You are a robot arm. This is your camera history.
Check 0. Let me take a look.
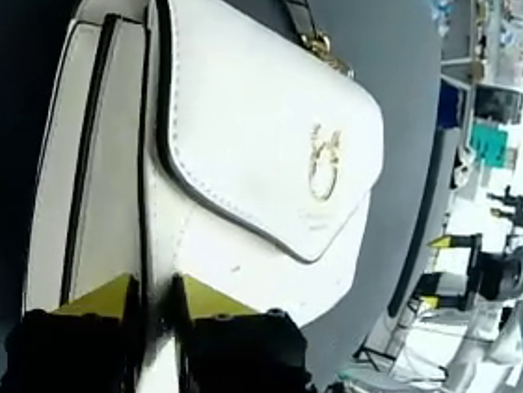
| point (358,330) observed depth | 693 millimetres |
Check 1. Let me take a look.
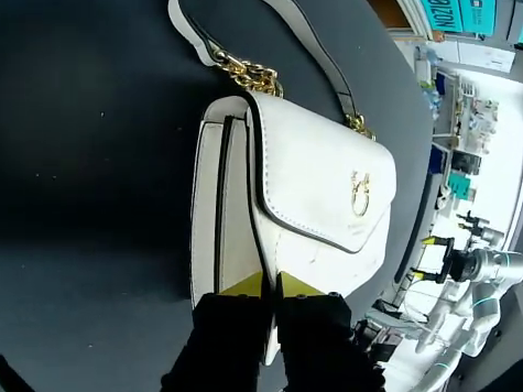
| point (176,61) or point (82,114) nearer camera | point (82,114) |
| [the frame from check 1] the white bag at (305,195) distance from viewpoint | 111 millimetres |
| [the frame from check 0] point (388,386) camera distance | 2037 millimetres |
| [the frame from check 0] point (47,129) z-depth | 109 millimetres |
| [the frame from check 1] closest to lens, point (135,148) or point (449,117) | point (135,148) |
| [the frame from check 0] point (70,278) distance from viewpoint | 114 millimetres |
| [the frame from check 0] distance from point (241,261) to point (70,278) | 59 millimetres |
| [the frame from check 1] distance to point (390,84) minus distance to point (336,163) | 169 millimetres |
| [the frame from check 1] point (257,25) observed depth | 127 millimetres |
